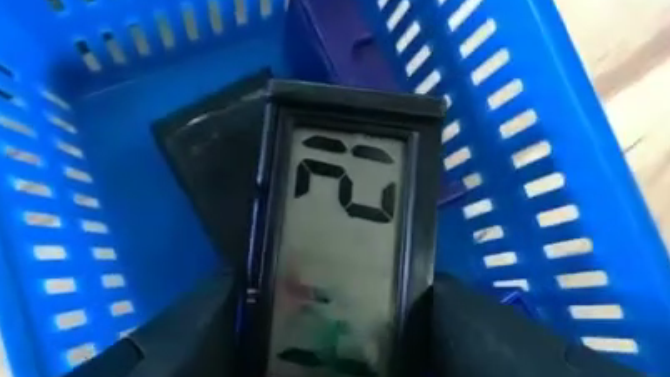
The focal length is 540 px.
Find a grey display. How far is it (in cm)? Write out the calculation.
Pixel: (337, 252)
Opposite edges: (278, 253), (396, 263)
Apparent span = sqrt((396 - 278)**2 + (263 - 253)**2) = 118 px
Actual span ~ 2.1 cm
Distance = focal length * actual span / apparent span = 540 * 2.1 / 118 = 9.6 cm
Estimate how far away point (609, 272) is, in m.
0.10
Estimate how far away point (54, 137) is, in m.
0.13
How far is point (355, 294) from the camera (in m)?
0.10
